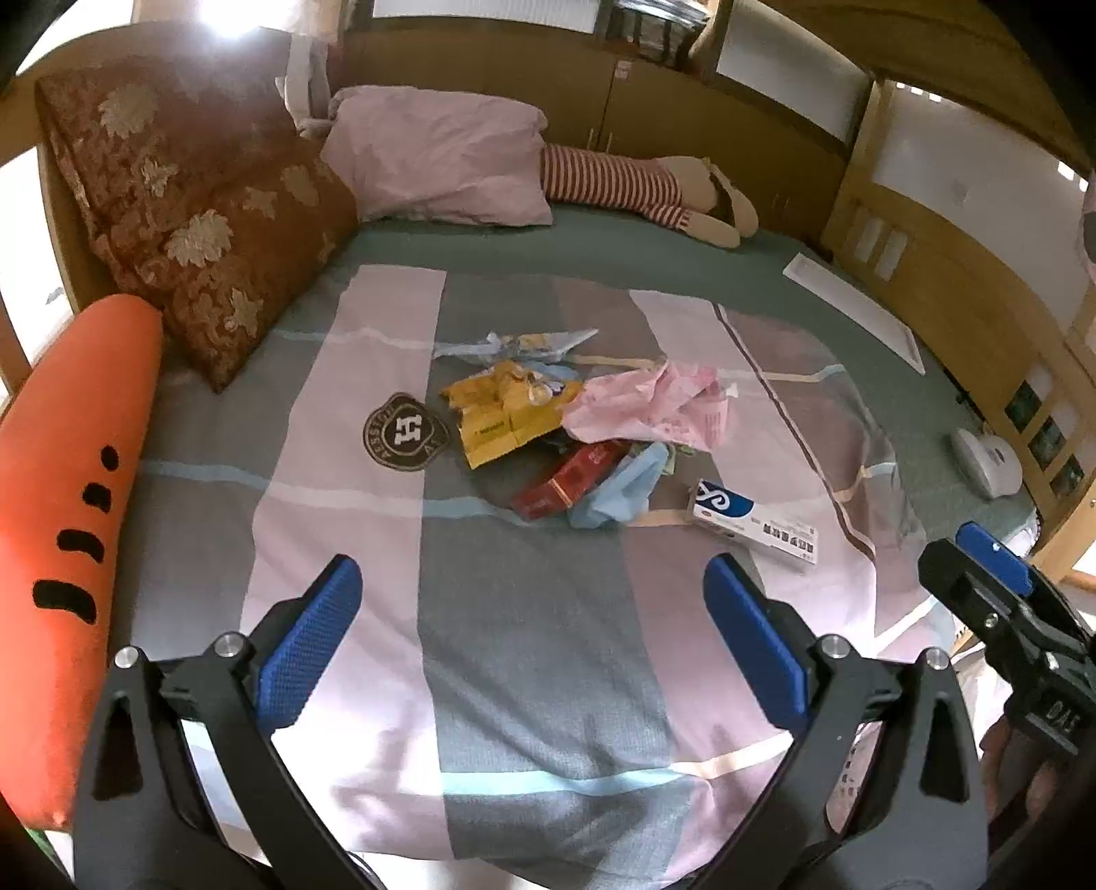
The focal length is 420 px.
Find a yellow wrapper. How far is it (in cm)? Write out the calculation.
Location: (504, 415)
Edge pixels: (459, 427), (563, 381)
Size in the image = √((563 − 459)² + (427 − 381)²) = 114 px
Real size ≈ 8.6 cm
Distance from the camera = focal length × real size ÷ size in the image = 420 × 8.6 ÷ 114 = 31.7 cm
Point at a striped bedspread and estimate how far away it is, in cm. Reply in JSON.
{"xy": [534, 700], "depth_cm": 22.2}
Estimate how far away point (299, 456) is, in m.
0.312
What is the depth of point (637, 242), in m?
0.796
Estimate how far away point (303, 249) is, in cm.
43.0
